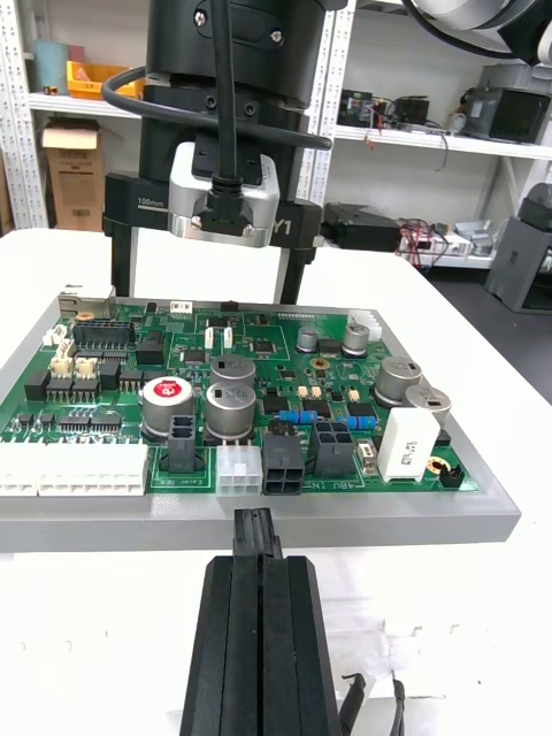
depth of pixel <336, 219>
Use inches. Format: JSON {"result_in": 99.3}
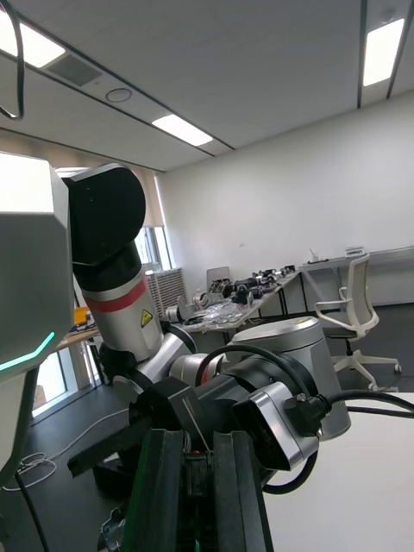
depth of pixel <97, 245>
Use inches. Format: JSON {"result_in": 14.4}
